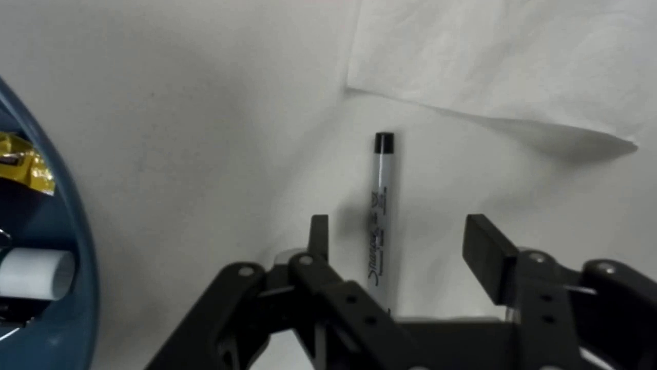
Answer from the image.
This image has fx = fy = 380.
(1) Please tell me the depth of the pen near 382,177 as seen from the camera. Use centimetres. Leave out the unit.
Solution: 17.7
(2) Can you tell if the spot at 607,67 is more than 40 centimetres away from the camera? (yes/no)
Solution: no
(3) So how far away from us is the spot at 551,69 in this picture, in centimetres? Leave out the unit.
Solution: 17.9
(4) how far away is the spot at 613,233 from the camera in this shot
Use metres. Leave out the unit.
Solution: 0.209
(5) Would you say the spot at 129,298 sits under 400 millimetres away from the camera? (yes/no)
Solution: yes
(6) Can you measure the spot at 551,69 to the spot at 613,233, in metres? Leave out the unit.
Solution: 0.101
